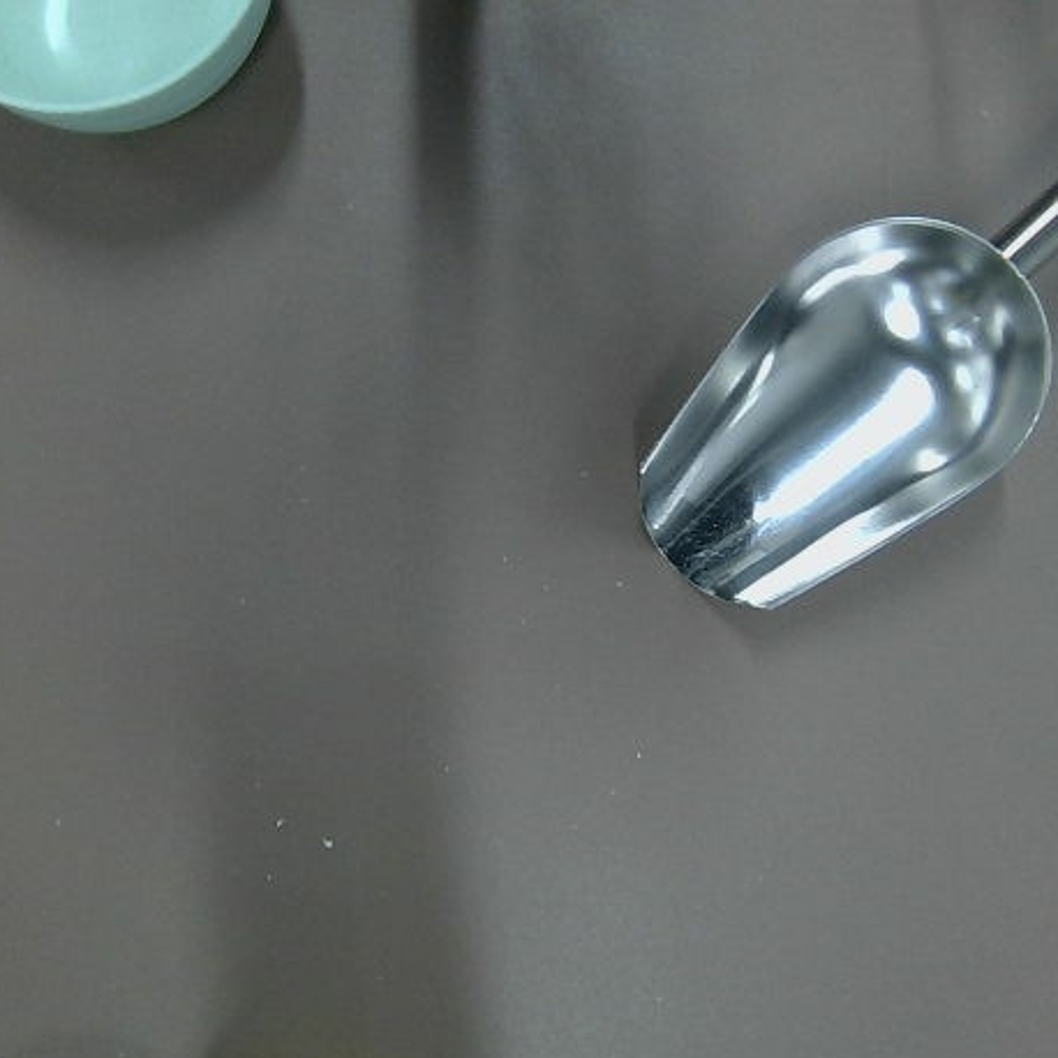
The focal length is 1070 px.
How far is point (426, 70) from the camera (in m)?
0.408
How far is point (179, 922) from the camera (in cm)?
39.0
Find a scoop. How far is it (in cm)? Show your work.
Location: (846, 414)
Endpoints: (880, 220), (1034, 425)
Size in pixels = sqrt((1034 - 880)**2 + (425 - 220)**2) = 256 px
Real size ~ 8.6 cm
Distance from the camera = focal length * real size / size in pixels = 1070 * 8.6 / 256 = 35.9 cm
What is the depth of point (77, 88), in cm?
40.4
